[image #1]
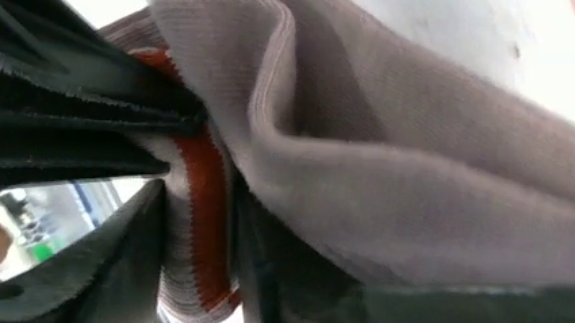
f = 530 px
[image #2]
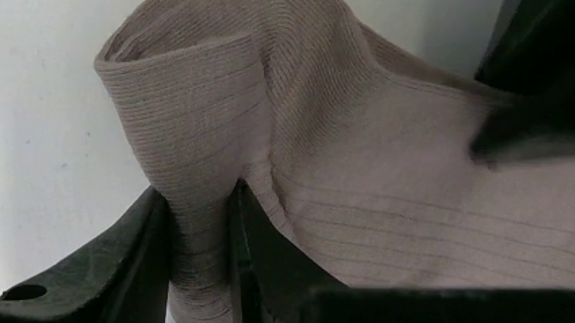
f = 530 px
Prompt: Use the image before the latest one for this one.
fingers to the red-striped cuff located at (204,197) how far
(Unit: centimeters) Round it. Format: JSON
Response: {"value_cm": 2}

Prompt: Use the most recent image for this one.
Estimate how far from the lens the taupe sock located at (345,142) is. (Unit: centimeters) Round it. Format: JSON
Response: {"value_cm": 15}

